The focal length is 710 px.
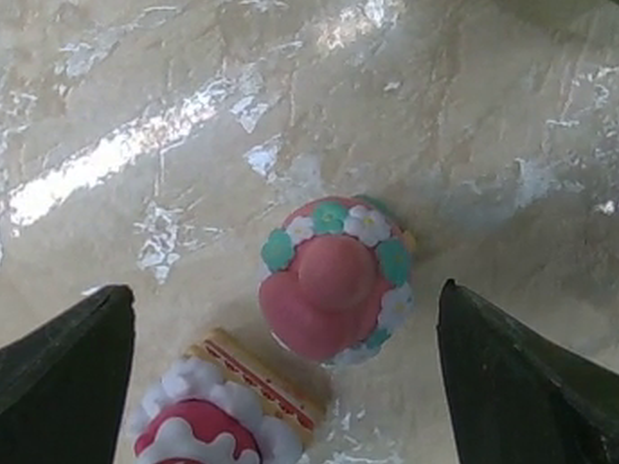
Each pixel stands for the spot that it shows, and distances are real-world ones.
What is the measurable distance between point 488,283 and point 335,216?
66mm

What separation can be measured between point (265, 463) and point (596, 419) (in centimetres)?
14.3

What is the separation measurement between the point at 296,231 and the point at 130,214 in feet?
0.271

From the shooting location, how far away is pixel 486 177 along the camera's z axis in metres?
0.216

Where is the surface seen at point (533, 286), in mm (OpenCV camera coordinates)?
(68, 17, 218)

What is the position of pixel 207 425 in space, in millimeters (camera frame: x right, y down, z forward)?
(-29, 54, 198)

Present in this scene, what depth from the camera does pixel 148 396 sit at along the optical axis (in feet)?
0.711

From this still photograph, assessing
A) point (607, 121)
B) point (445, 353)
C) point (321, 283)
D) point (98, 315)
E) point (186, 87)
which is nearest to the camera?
point (98, 315)

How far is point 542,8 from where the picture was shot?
20.5 cm

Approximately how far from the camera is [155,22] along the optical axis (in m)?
0.227

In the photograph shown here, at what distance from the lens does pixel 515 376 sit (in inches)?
3.97

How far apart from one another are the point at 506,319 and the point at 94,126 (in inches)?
6.42

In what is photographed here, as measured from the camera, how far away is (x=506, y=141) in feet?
0.699

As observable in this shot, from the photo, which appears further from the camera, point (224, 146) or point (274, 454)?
point (224, 146)

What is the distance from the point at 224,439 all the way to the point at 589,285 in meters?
0.117

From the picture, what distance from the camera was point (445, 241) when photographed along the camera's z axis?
0.221 metres

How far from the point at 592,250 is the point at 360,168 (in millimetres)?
74

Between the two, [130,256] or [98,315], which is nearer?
[98,315]

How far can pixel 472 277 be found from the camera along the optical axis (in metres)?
0.222

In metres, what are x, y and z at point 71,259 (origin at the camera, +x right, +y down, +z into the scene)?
(-0.084, 0.010, 0.247)

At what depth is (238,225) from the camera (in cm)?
23.3

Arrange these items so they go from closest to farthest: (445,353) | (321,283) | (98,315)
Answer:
(98,315), (445,353), (321,283)
